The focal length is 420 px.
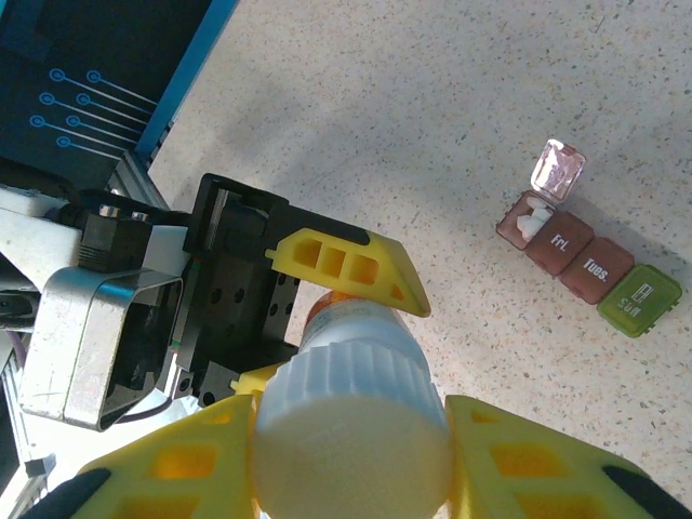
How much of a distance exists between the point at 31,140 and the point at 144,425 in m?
0.429

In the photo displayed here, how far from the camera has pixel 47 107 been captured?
0.576 metres

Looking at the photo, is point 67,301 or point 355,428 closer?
point 355,428

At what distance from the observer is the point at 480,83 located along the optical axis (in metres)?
0.352

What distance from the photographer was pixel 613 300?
0.260m

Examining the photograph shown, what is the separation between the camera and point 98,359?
0.110 metres

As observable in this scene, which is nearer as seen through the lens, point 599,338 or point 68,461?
point 599,338

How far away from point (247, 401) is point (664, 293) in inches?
10.31

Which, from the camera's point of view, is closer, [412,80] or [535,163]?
[535,163]

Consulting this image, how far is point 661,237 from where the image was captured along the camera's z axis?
0.270 metres

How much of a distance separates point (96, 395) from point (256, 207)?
0.099 meters

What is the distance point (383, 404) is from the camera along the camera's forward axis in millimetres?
72

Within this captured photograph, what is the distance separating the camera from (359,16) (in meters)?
0.435

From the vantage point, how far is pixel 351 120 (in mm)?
425

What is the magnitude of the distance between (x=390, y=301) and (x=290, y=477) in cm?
9.5

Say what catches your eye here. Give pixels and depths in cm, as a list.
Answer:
- containers (589,261): 27.2 cm
- cap (351,427): 7.2 cm

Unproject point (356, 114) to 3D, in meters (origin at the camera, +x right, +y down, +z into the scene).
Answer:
(0.009, -0.150, 0.424)

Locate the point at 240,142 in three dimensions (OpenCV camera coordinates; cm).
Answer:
(-13.2, -15.0, 52.1)
